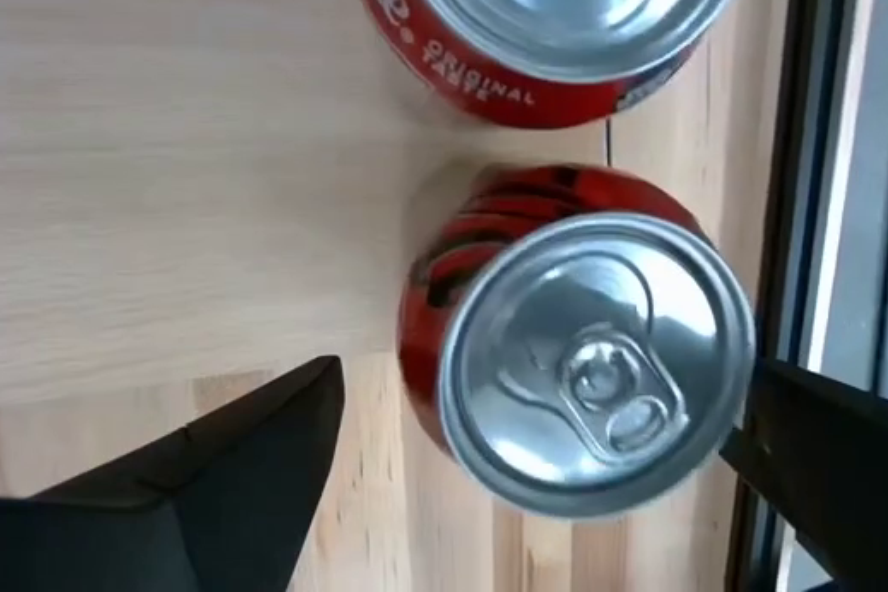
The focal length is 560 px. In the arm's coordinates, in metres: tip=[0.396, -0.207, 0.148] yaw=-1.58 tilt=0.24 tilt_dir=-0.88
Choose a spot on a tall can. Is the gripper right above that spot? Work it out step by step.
Tall can: at (577, 325)
Where the gripper would land: (564, 379)
Gap right in the picture ≈ -0.002 m
Gap up in the picture ≈ 0.015 m
Picture right, in the arm's axes = (cos(yaw), sin(yaw)) = (cos(-1.58), sin(-1.58)) = (-0.009, -1.000)
Picture up, in the arm's axes = (-sin(yaw), cos(yaw)) = (1.000, -0.009)
Move = gap right * picture right + gap up * picture up = -0.002 * (-0.009, -1.000) + 0.015 * (1.000, -0.009) = (0.015, 0.002) m
New position = tip + move = (0.396, -0.207) + (0.015, 0.002) = (0.411, -0.205) m
Distance to move = sqrt(0.015^2 + 0.002^2) = 0.015 m
Lined up (within 0.02 m)? 0.015 < 0.02, so yes
